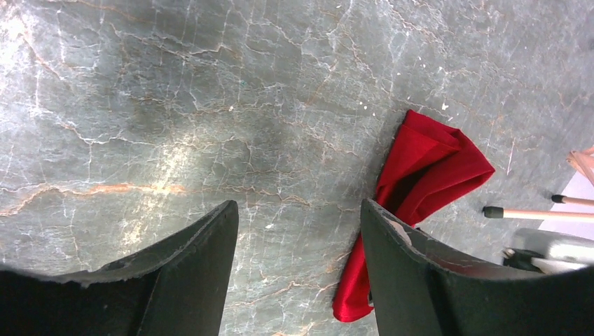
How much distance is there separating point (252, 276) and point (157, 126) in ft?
0.508

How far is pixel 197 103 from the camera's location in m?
0.188

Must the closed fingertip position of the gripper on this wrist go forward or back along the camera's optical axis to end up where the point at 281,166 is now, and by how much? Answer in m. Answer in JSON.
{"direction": "forward", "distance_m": 0.091}

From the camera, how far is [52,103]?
15.0 centimetres

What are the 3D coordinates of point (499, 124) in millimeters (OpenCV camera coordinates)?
(271, -61, 412)

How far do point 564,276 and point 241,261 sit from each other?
241 millimetres

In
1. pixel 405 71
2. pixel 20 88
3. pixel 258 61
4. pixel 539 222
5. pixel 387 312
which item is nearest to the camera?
pixel 387 312

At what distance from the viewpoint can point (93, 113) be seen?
16.1cm

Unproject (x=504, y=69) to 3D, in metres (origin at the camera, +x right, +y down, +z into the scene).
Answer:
(0.248, -0.121, 0.366)

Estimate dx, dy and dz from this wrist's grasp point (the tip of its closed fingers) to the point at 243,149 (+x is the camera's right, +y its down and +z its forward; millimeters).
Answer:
(-40, -33, 67)

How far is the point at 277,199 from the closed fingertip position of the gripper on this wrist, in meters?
0.103

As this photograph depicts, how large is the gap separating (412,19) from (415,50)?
0.089 feet

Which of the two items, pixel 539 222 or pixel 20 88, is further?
pixel 539 222

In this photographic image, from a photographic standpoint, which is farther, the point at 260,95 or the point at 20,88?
the point at 260,95

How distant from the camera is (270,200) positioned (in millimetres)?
247

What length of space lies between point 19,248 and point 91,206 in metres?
0.040

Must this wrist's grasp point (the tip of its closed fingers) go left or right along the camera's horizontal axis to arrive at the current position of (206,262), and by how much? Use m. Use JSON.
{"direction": "left", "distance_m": 0.030}

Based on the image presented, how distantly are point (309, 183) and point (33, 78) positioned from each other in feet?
0.618

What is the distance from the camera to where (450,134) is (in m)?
0.303

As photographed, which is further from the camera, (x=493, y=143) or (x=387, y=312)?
(x=493, y=143)

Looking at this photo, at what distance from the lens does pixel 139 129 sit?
0.576 ft

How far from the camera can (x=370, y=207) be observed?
5.16 inches

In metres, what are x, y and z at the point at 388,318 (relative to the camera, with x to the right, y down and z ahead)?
(0.029, 0.051, 0.103)

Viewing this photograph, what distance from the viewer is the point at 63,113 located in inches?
6.06

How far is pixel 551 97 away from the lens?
47.2 cm

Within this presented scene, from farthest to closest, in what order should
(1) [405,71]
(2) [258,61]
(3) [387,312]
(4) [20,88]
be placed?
1. (1) [405,71]
2. (2) [258,61]
3. (4) [20,88]
4. (3) [387,312]

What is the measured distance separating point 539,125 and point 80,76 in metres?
0.599
